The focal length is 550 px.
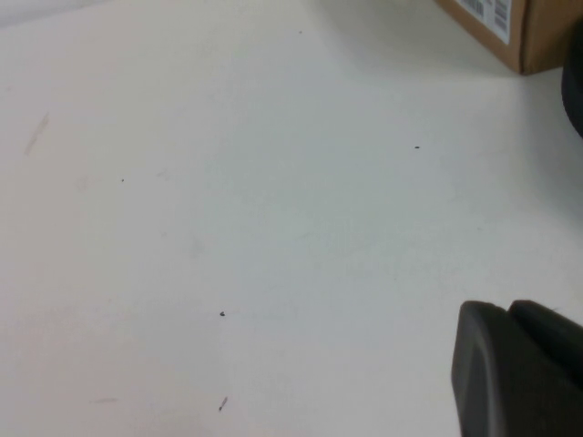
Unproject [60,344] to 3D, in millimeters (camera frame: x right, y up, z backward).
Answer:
(-115, -60, -280)

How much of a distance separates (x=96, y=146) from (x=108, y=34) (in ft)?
0.56

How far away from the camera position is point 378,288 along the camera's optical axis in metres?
0.27

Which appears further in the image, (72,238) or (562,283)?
(72,238)

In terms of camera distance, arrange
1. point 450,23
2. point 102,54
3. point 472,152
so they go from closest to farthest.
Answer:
point 472,152, point 450,23, point 102,54

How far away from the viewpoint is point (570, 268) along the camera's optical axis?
251mm

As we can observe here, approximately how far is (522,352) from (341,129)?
0.875ft

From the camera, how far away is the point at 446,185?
299mm

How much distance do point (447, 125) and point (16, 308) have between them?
0.27 m

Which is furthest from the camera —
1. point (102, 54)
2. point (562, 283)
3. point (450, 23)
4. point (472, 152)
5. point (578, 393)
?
point (102, 54)

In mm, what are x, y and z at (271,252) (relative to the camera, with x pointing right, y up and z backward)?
(-9, -14, -293)

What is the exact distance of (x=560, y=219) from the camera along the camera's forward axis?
0.886ft

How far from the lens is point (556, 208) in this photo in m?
0.28

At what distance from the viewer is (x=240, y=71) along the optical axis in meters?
0.42

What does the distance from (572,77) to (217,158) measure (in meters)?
0.21

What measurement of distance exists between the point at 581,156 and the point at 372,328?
0.492 ft

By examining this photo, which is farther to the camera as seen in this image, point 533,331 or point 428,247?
point 428,247

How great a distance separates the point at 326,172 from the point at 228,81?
13.5 cm

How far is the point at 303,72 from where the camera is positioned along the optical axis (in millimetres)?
399

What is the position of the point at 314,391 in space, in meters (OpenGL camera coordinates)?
(0.012, -0.071, -0.238)

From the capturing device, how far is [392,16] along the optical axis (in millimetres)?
427

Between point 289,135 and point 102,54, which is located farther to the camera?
point 102,54

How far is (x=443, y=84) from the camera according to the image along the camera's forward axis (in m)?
0.36
